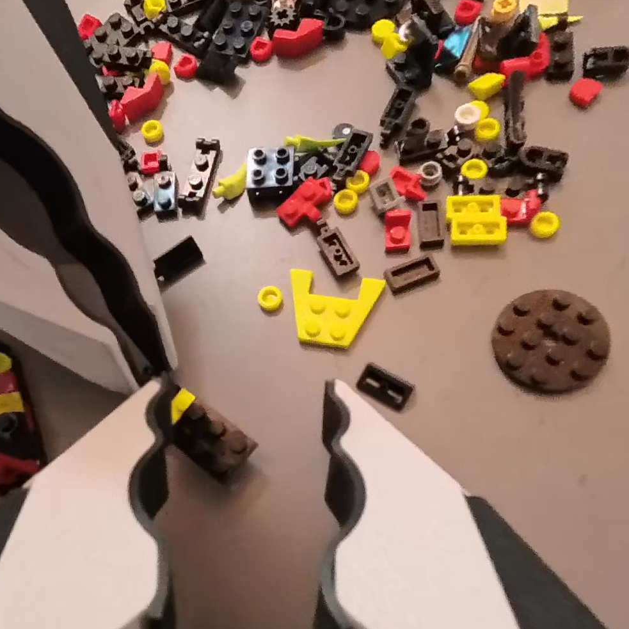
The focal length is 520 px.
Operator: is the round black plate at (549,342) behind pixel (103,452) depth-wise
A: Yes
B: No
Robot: A
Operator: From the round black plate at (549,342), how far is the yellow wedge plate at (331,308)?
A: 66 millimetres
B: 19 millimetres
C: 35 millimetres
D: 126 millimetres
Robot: A
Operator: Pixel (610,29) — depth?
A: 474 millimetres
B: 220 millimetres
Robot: B
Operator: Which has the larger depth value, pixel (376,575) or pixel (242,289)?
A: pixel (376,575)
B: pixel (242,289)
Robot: B
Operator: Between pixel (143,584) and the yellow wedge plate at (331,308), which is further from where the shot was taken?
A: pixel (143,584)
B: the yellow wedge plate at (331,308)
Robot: B
